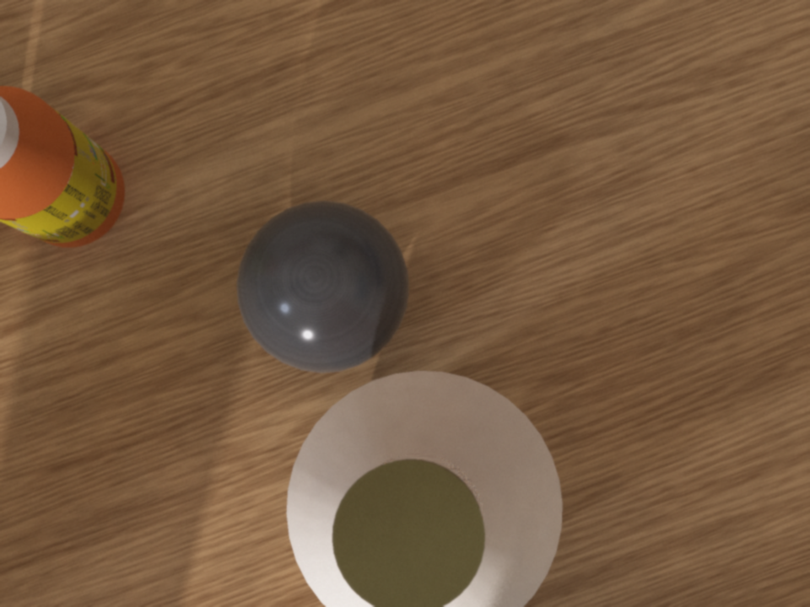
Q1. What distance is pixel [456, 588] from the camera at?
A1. 27.8 centimetres.

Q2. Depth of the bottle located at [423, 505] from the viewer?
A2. 28.0 centimetres.

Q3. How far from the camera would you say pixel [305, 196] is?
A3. 59.2 centimetres.

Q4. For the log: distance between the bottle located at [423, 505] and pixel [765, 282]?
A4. 33.7 centimetres.

